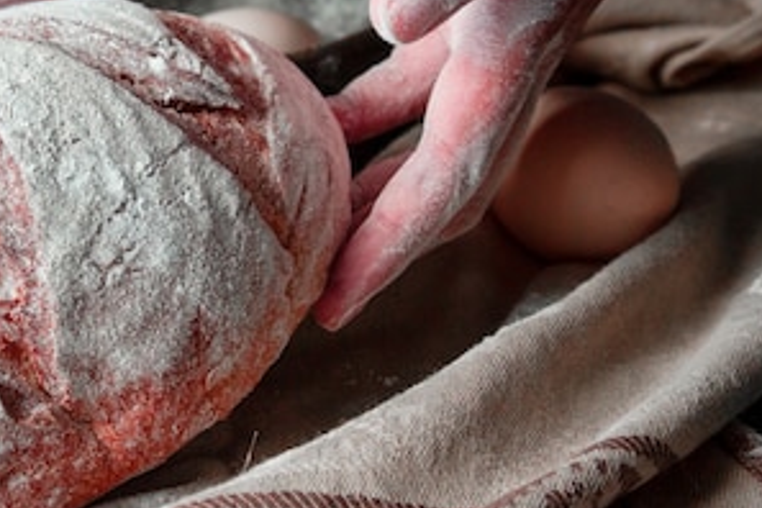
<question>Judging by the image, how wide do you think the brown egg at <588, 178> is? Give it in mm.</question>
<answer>51 mm</answer>
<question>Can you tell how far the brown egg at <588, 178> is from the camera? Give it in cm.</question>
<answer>76.1 cm</answer>
